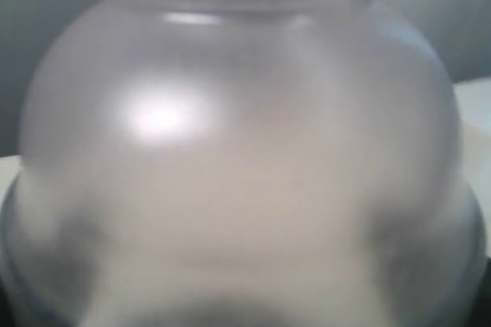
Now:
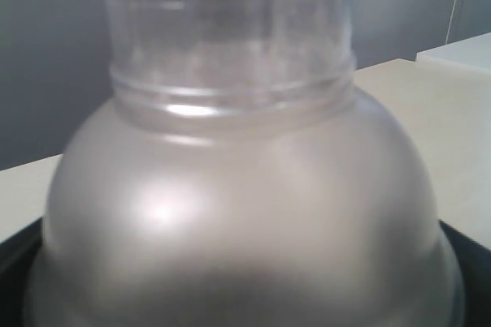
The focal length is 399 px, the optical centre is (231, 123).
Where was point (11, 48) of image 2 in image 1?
[49, 28]
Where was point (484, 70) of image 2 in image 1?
[467, 117]
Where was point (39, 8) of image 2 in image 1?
out of view
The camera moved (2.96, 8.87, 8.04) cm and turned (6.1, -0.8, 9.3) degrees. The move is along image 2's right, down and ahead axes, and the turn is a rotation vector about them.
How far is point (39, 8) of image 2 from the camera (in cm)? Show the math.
Same point in image 1: out of view, so can't triangulate
Depth by eye: about 70.4 cm
